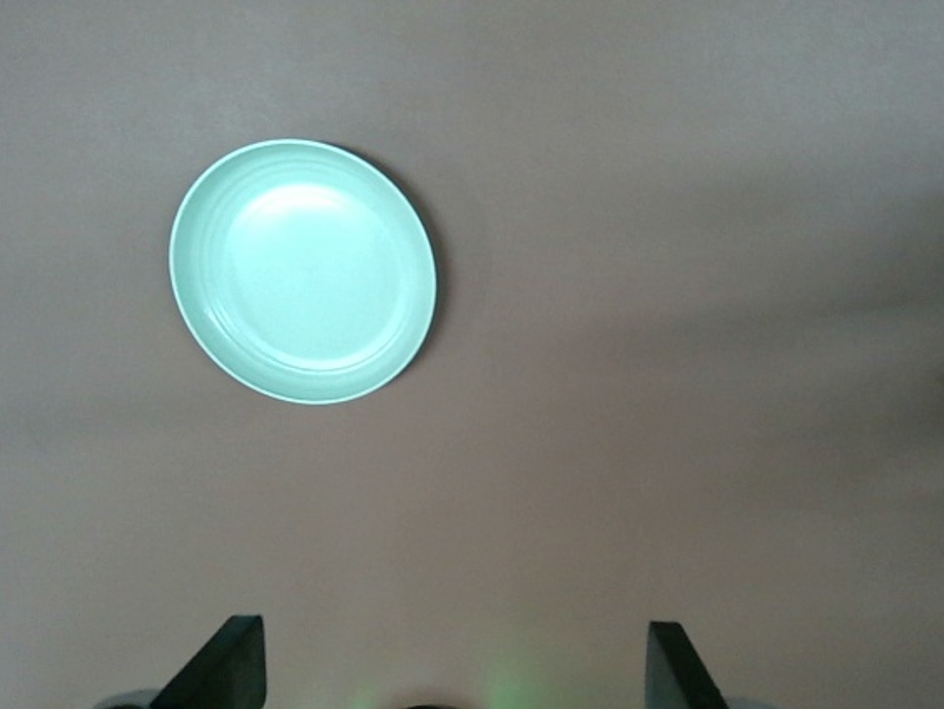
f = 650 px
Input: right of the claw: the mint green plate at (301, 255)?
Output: nope
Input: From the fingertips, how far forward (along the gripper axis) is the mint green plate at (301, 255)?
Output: Still 0.349m.
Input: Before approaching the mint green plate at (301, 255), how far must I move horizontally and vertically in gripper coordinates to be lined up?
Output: Move 0.142m to the left and 0.151m up.
